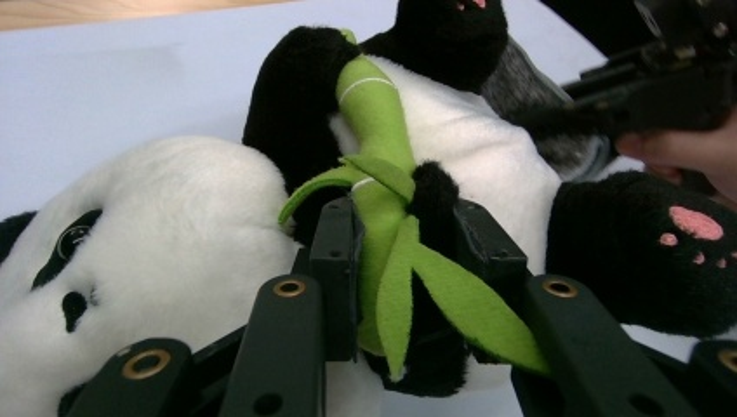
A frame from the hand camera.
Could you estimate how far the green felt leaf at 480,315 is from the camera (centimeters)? 7.4
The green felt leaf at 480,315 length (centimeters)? 3.6
